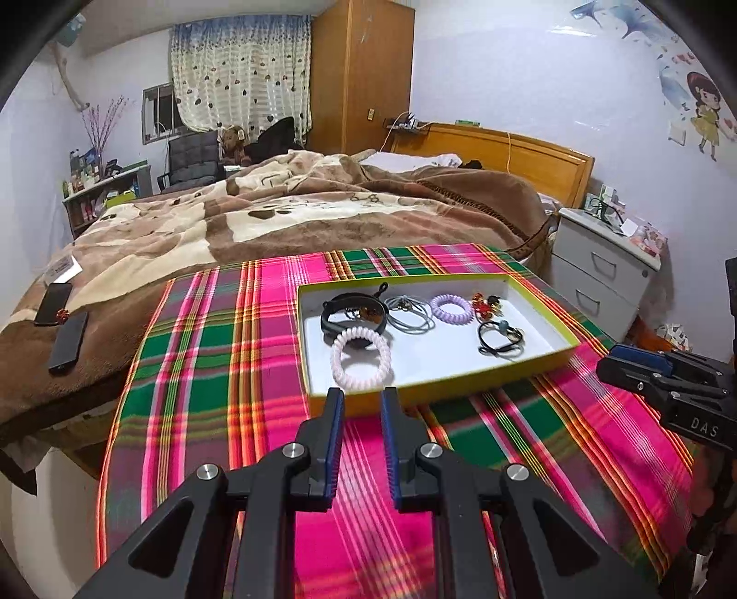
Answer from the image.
Of pixel column 496, row 149 and pixel column 422, row 289, the more remote from the camera is pixel column 496, row 149.
Seen from the camera, pixel column 310, row 160 lies at a depth of 124 cm.
By my estimate, pixel column 350, row 210 is 80 cm from the camera.
The direct distance between pixel column 310, row 160 and pixel column 496, row 149 works out to 99 cm.
